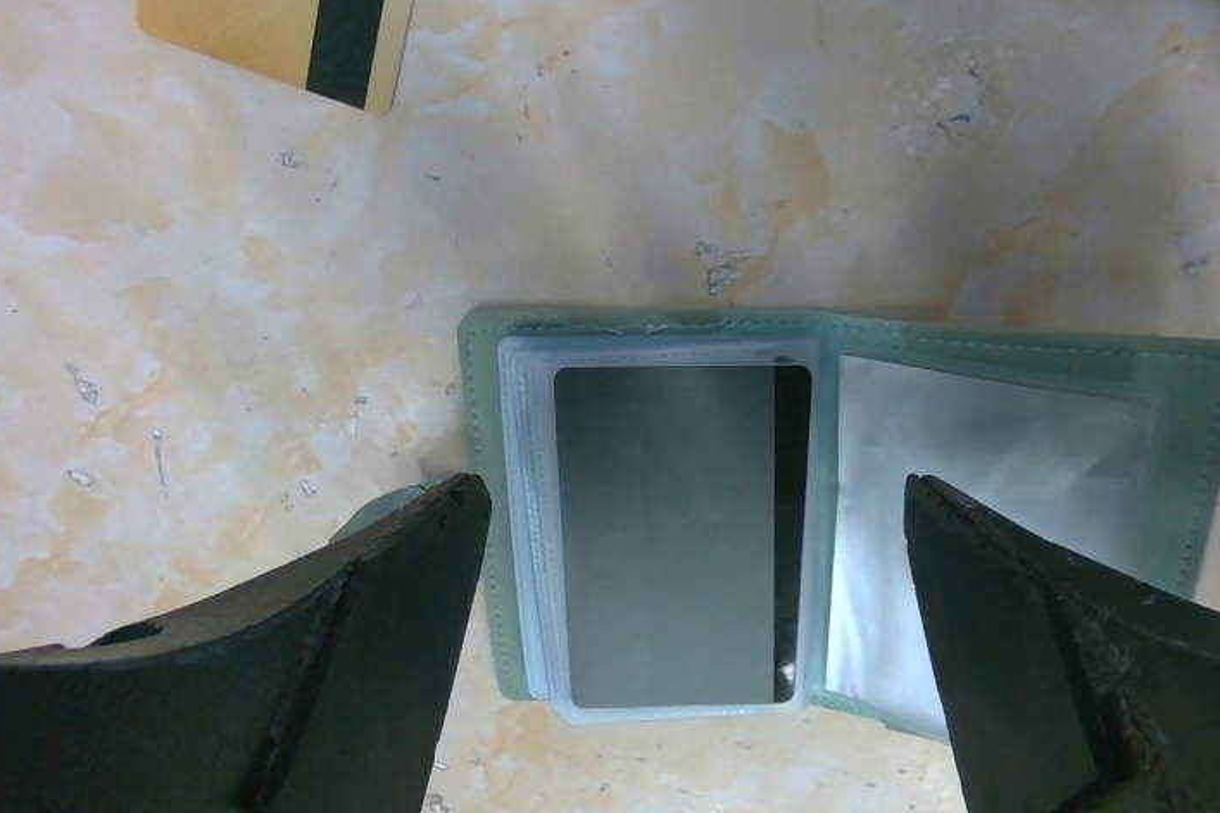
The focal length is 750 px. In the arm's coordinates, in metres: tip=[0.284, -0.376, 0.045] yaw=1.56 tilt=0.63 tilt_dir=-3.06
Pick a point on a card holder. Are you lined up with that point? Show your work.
Card holder: at (1003, 442)
Where the gripper would land if lowered vertically: (699, 465)
Offset right in the picture ≈ 0.067 m
Offset up in the picture ≈ 0.006 m
Picture right, in the arm's axes = (cos(yaw), sin(yaw)) = (cos(1.56), sin(1.56)) = (0.011, 1.000)
Picture up, in the arm's axes = (-sin(yaw), cos(yaw)) = (-1.000, 0.011)
Move = offset right × picture right + offset up × picture up = 0.067 × (0.011, 1.000) + 0.006 × (-1.000, 0.011) = (-0.005, 0.067) m
Goal = tip + move = (0.284, -0.376) + (-0.005, 0.067) = (0.279, -0.309) m
Distance to move = √((-0.005)² + 0.067²) = 0.067 m
Lined up (within 0.02 m)? 0.067 ≥ 0.02, so no
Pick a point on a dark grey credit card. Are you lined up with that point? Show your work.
Dark grey credit card: at (675, 537)
Where the gripper would land if lowered vertically: (699, 465)
Offset right in the picture ≈ -0.005 m
Offset up in the picture ≈ -0.019 m
Picture right, in the arm's axes = (cos(yaw), sin(yaw)) = (cos(1.56), sin(1.56)) = (0.011, 1.000)
Picture up, in the arm's axes = (-sin(yaw), cos(yaw)) = (-1.000, 0.011)
Move = offset right × picture right + offset up × picture up = -0.005 × (0.011, 1.000) + (-0.019) × (-1.000, 0.011) = (0.019, -0.005) m
Goal = tip + move = (0.284, -0.376) + (0.019, -0.005) = (0.303, -0.381) m
Distance to move = √(0.019² + (-0.005)²) = 0.01965 m
Lined up (within 0.02 m)? 0.01965 < 0.02, so yes
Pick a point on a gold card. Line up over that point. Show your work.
Gold card: at (278, 37)
Where the gripper would land if lowered vertically: (699, 465)
Offset right in the picture ≈ -0.088 m
Offset up in the picture ≈ 0.089 m
Picture right, in the arm's axes = (cos(yaw), sin(yaw)) = (cos(1.56), sin(1.56)) = (0.011, 1.000)
Picture up, in the arm's axes = (-sin(yaw), cos(yaw)) = (-1.000, 0.011)
Move = offset right × picture right + offset up × picture up = -0.088 × (0.011, 1.000) + 0.089 × (-1.000, 0.011) = (-0.090, -0.087) m
Goal = tip + move = (0.284, -0.376) + (-0.090, -0.087) = (0.194, -0.463) m
Distance to move = √((-0.090)² + (-0.087)²) = 0.125 m
Lined up before moving (within 0.02 m)? 0.125 ≥ 0.02, so no
